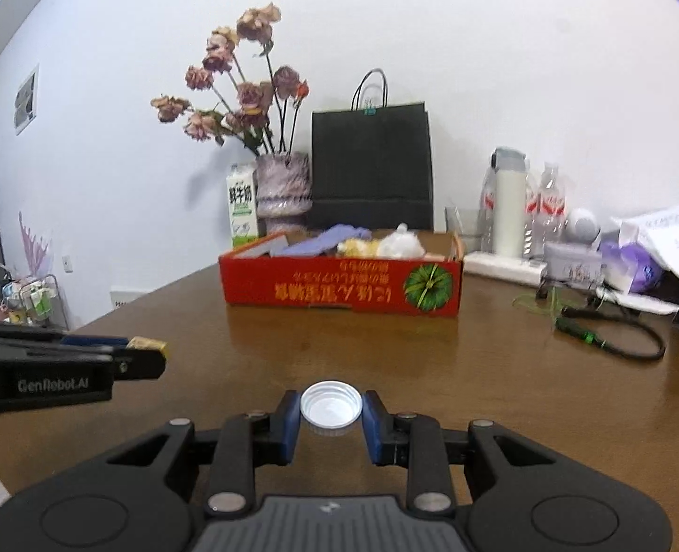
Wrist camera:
* **true distance the point at (505, 187) to the point at (82, 331) (inches):** 30
* **the point at (434, 154) depth from viewpoint (inches):** 29
* **farther of the point at (352, 269) and the point at (485, 195):** point at (485, 195)
* **camera range to the point at (82, 331) (inches):** 17
* **estimated depth of the point at (164, 417) (inches):** 9
* **camera range to the point at (452, 353) (inches):** 13
* **the point at (505, 187) depth value (inches):** 23
